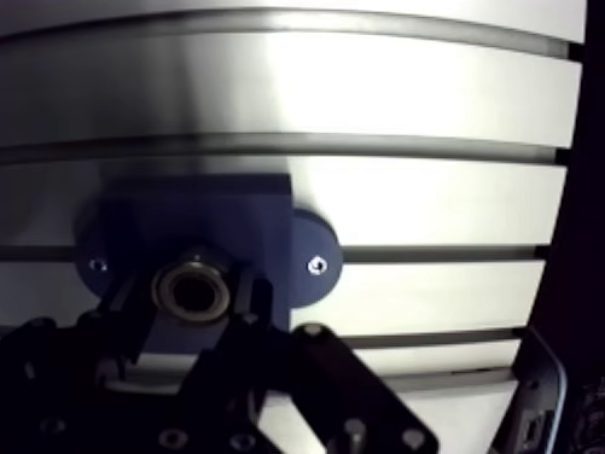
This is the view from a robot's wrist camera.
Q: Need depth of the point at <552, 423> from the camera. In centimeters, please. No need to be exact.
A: 24 centimeters from the camera.
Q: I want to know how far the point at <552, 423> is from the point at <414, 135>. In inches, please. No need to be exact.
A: About 8 inches, straight-line.
